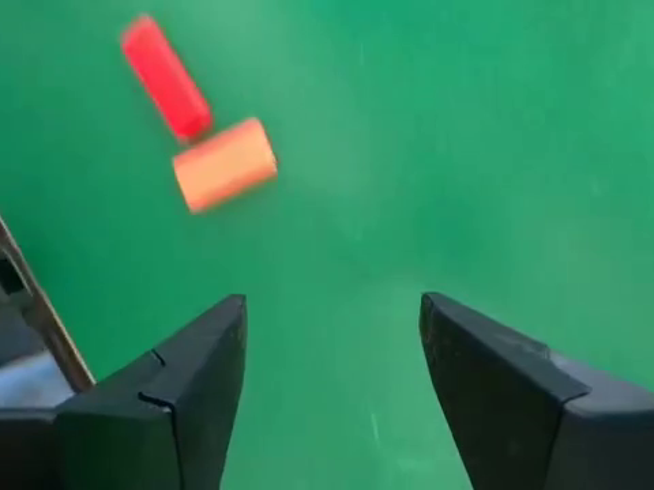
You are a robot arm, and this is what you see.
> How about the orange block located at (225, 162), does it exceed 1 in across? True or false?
True.
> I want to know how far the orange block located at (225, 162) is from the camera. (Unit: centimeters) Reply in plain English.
In camera coordinates, the orange block located at (225, 162) has a depth of 29.3 cm.
